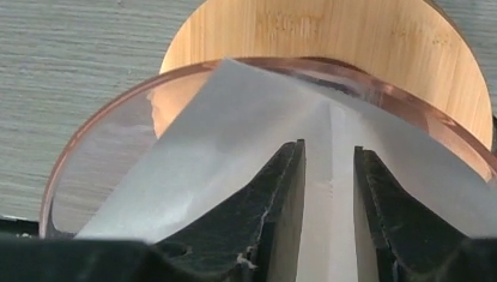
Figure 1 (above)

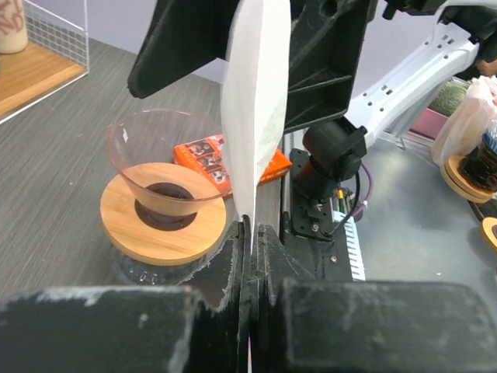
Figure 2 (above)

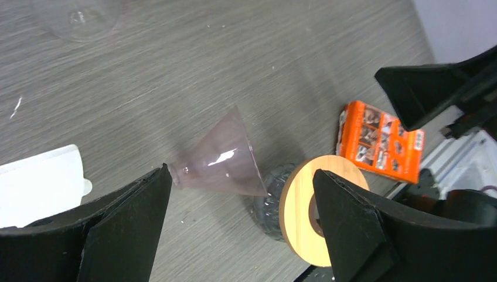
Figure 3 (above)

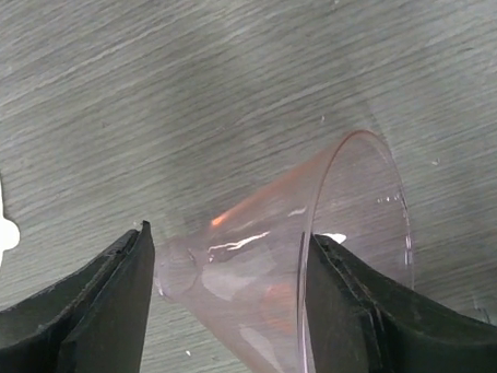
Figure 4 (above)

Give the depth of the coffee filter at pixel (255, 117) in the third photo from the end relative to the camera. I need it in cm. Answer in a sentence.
The coffee filter at pixel (255, 117) in the third photo from the end lies at roughly 11.0 centimeters from the camera.
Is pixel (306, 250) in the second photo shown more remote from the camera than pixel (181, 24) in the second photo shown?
yes
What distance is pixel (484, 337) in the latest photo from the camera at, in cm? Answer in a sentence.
The z-distance from the camera to pixel (484, 337) in the latest photo is 6.7 centimeters.
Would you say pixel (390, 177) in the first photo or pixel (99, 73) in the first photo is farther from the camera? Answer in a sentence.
Of the two, pixel (390, 177) in the first photo and pixel (99, 73) in the first photo, the farther is pixel (99, 73) in the first photo.
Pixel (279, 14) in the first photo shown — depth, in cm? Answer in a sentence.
The camera sees pixel (279, 14) in the first photo shown at a depth of 16.5 centimeters.
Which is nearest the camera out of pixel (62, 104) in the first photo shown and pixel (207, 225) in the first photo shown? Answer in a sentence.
In the comparison between pixel (62, 104) in the first photo shown and pixel (207, 225) in the first photo shown, the closer to the camera is pixel (207, 225) in the first photo shown.
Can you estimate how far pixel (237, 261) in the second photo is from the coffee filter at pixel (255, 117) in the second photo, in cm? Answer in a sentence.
The coffee filter at pixel (255, 117) in the second photo and pixel (237, 261) in the second photo sit about 4.7 centimeters from each other.
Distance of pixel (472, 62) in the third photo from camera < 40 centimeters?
yes
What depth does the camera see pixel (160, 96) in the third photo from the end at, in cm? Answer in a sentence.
Pixel (160, 96) in the third photo from the end sits 63.1 centimeters from the camera.
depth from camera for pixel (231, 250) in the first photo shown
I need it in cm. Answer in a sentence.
The distance between the lens and pixel (231, 250) in the first photo shown is 7.9 centimeters.
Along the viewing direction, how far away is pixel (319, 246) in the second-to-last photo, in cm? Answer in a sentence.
Pixel (319, 246) in the second-to-last photo sits 26.6 centimeters from the camera.
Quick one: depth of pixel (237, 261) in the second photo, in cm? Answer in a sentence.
From the lens, pixel (237, 261) in the second photo is about 9.6 centimeters away.
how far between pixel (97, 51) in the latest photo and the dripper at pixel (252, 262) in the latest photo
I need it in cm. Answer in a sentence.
Measured point to point, pixel (97, 51) in the latest photo and the dripper at pixel (252, 262) in the latest photo are 12.2 centimeters apart.
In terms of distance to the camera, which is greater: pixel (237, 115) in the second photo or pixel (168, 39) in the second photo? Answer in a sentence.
Looking at pixel (237, 115) in the second photo and pixel (168, 39) in the second photo, the one further back is pixel (168, 39) in the second photo.
